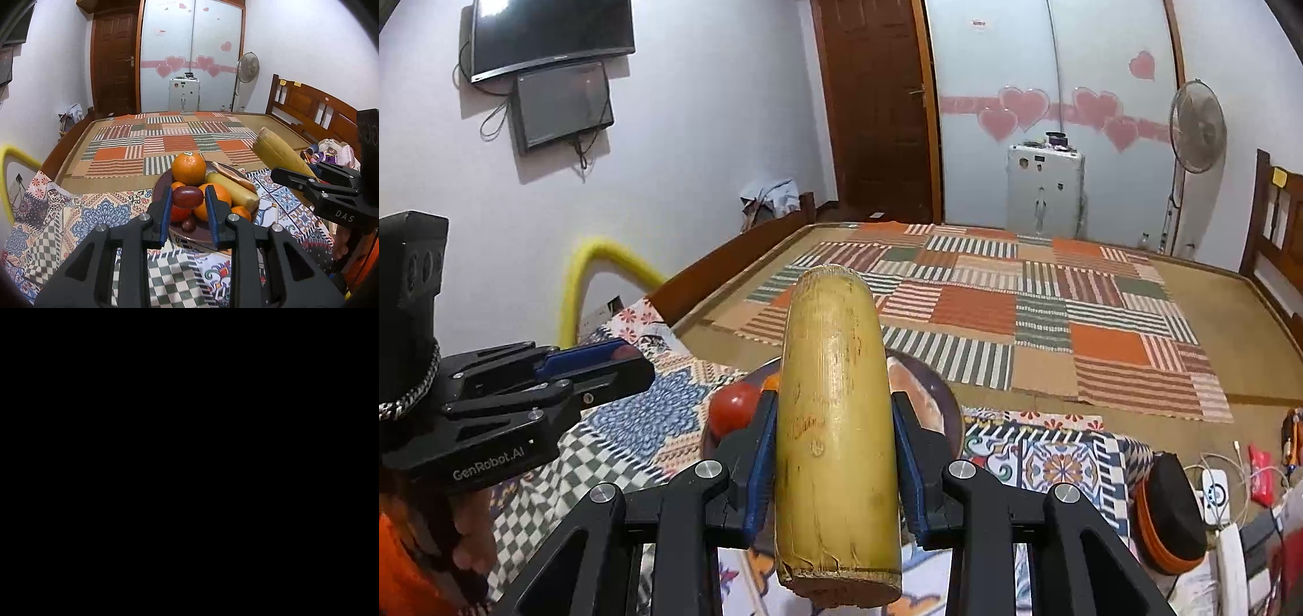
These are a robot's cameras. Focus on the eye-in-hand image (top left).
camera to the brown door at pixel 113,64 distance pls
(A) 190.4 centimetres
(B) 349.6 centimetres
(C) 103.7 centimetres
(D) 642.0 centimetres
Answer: A
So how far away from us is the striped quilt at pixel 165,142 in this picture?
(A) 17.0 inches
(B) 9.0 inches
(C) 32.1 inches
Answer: C
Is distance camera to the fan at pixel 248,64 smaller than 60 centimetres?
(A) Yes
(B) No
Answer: B
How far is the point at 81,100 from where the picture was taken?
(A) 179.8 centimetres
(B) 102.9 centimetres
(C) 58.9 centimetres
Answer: A
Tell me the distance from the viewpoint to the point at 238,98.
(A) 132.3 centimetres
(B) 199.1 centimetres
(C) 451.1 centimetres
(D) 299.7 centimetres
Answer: B
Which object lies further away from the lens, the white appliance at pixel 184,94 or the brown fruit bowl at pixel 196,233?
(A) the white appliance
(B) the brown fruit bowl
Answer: A
